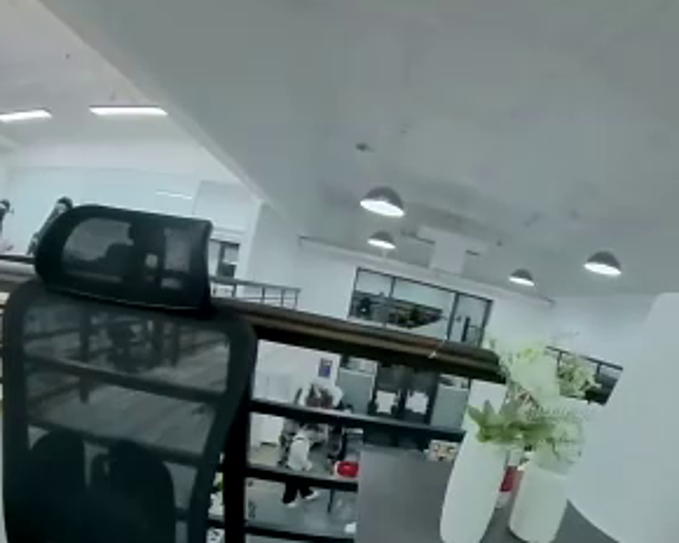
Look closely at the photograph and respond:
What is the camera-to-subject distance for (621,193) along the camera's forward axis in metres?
3.553

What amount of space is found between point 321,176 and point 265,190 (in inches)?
59.90

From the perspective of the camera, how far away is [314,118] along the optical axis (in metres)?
4.607

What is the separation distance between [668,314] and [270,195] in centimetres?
508.3

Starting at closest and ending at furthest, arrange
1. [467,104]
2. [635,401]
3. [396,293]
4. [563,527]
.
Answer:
[635,401]
[563,527]
[467,104]
[396,293]

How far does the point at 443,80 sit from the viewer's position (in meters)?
3.395

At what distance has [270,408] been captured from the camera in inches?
32.71

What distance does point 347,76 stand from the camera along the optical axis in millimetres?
3725

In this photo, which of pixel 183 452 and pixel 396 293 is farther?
pixel 396 293

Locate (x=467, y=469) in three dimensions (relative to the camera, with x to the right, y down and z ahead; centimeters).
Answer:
(15.5, 25.5, 38.9)

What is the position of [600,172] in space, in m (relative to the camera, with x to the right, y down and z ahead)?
(2.852, -1.373, 3.478)

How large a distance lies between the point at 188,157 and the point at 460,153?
147.36 inches

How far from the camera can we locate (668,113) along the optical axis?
89.50 inches

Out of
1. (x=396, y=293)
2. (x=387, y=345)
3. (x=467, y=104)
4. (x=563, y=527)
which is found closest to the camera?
(x=563, y=527)

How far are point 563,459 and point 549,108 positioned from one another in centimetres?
375.1

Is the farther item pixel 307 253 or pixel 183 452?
pixel 307 253

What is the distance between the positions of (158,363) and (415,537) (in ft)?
1.668

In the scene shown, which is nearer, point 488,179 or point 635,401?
point 635,401

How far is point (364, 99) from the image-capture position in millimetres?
4019

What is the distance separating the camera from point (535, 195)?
4.604 meters

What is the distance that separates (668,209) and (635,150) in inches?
42.48

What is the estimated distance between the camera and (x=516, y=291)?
731.8 cm

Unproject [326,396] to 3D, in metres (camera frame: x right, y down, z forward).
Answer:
(-0.356, 2.525, 7.195)
